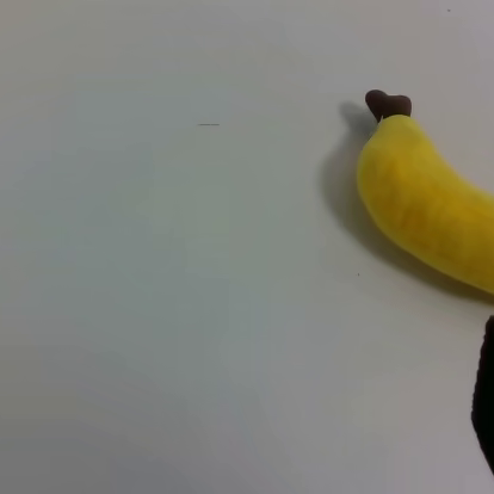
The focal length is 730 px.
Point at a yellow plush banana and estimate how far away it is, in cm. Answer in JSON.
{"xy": [440, 208], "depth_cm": 37.6}
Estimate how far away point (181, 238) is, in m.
0.410
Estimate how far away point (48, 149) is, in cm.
44.1
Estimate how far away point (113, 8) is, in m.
0.508
